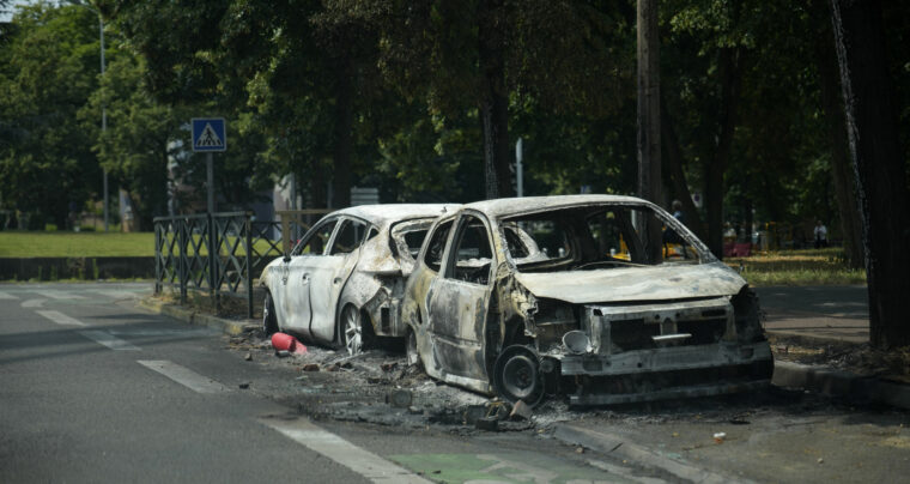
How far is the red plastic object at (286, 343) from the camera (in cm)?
1237.5
